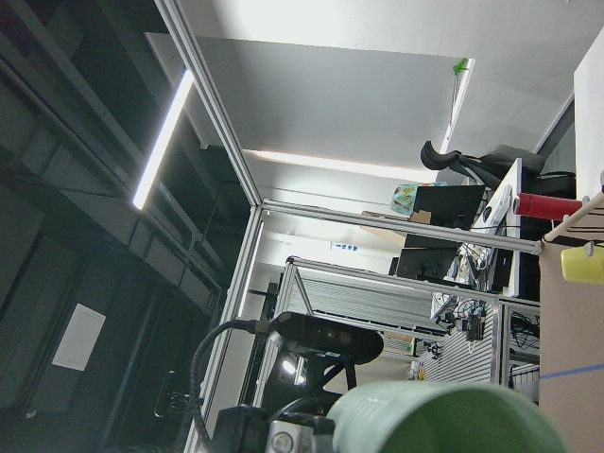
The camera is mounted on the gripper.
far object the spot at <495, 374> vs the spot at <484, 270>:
spot at <484, 270>
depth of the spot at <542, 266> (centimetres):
131
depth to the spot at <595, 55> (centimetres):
137
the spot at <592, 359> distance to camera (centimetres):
95
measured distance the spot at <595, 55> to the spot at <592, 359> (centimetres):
98
